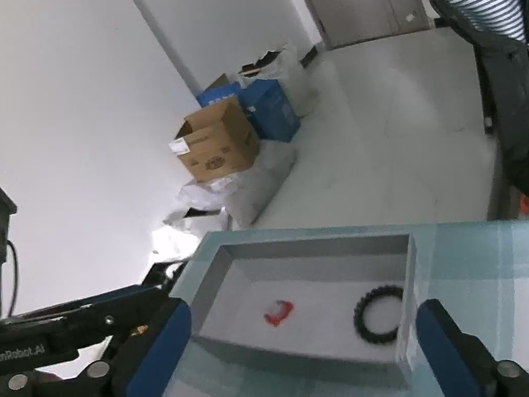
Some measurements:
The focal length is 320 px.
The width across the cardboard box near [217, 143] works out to 29.7 cm.
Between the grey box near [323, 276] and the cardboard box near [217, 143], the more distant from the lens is the cardboard box.
